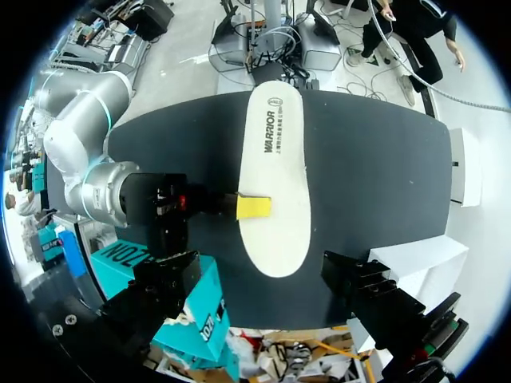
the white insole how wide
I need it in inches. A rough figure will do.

Around 3 in across.

